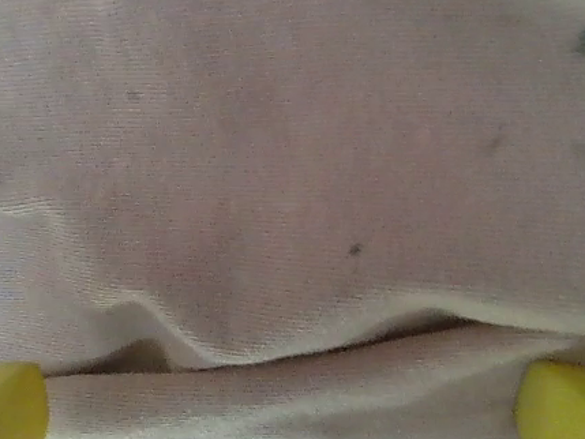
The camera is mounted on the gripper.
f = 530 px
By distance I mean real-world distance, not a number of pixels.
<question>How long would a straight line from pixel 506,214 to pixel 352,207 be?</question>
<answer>Approximately 2.4 centimetres.</answer>
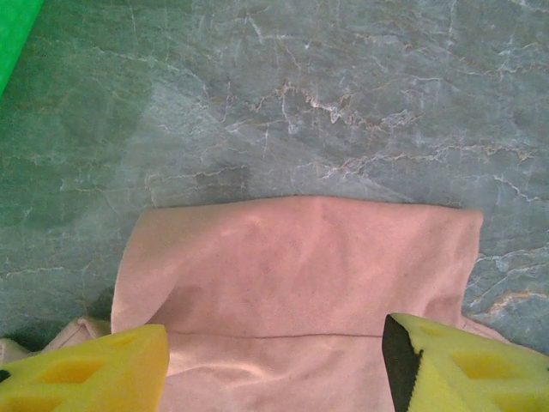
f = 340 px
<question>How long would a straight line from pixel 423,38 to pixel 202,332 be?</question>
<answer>Approximately 21.0 centimetres.</answer>
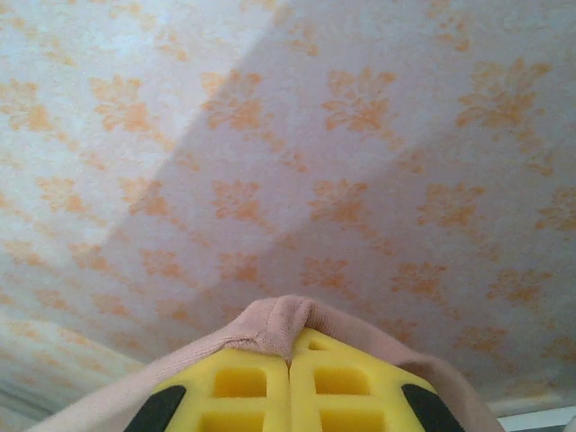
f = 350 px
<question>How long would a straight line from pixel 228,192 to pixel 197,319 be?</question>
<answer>Approximately 22.5 centimetres.</answer>
